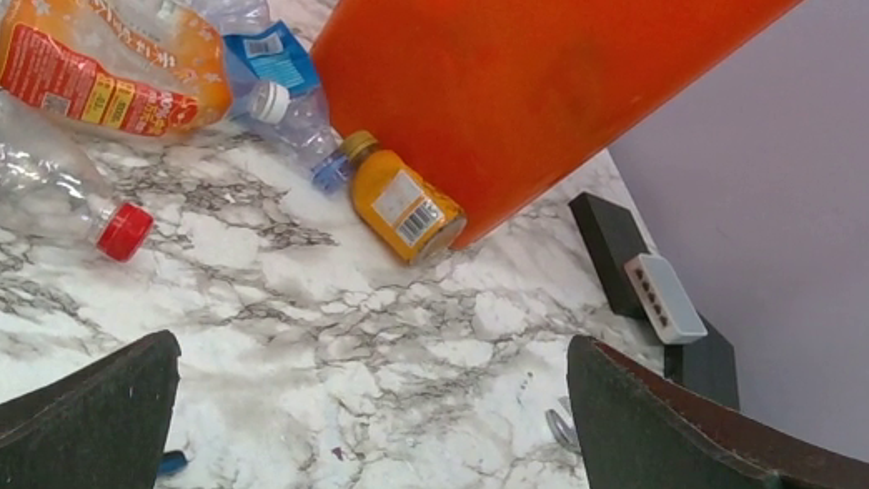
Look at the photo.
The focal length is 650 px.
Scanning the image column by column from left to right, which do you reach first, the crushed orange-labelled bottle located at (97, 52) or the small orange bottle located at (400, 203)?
The crushed orange-labelled bottle.

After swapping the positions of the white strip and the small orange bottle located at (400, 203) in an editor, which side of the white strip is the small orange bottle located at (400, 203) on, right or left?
Right.

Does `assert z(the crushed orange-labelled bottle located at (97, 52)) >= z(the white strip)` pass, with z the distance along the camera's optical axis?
No.

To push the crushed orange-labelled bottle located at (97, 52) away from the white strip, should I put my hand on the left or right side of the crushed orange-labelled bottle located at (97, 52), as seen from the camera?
Right.

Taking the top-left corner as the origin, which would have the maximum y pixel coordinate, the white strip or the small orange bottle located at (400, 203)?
The white strip.

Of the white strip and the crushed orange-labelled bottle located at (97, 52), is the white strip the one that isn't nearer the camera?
Yes.

